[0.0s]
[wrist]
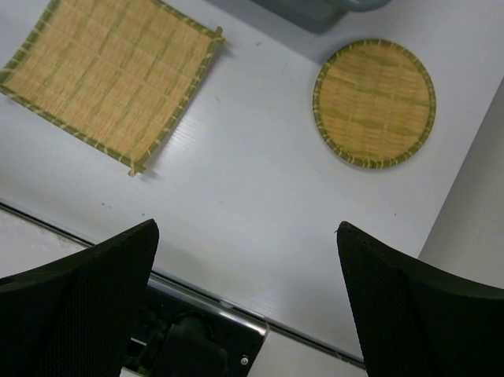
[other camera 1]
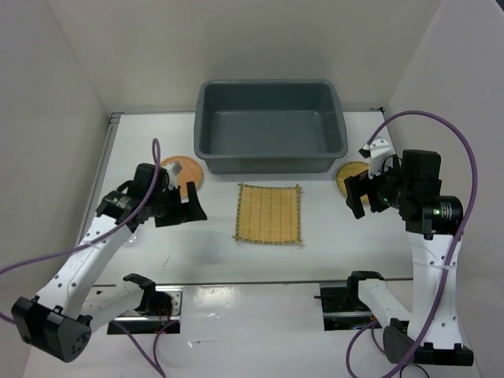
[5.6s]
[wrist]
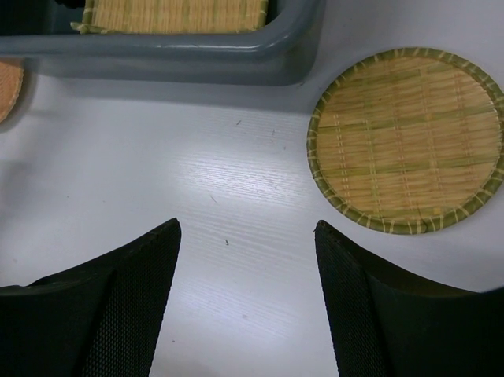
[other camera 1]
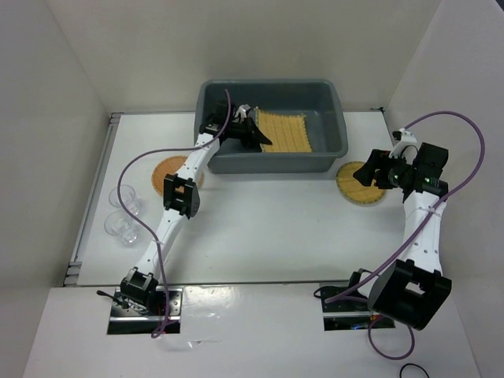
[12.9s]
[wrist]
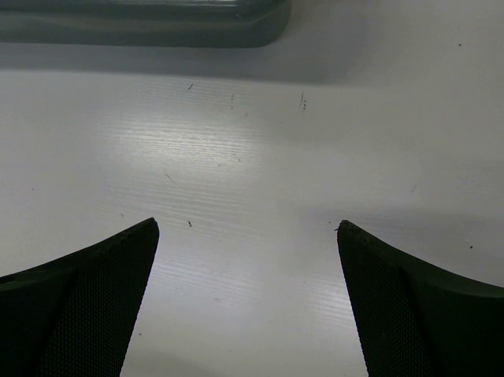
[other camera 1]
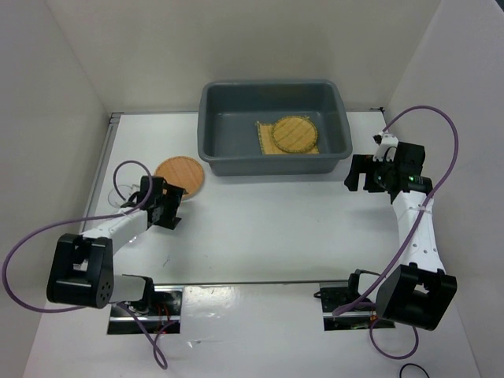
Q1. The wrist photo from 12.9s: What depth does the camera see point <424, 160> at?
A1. About 28.5 centimetres

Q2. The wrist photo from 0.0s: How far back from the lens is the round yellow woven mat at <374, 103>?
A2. About 43.5 centimetres

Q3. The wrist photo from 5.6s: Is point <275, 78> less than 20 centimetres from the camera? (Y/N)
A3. N

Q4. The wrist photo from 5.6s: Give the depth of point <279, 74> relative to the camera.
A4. About 30.9 centimetres

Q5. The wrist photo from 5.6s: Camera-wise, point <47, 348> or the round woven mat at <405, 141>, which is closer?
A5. Point <47, 348>

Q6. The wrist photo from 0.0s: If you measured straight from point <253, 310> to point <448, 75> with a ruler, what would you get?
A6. About 44.6 centimetres

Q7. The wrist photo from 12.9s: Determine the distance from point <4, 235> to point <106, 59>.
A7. About 25.1 centimetres

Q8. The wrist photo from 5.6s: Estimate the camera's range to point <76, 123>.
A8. About 46.6 centimetres

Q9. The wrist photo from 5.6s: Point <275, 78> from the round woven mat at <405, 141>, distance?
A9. About 14.5 centimetres

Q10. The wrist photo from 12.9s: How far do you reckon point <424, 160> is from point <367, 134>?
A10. About 5.8 centimetres

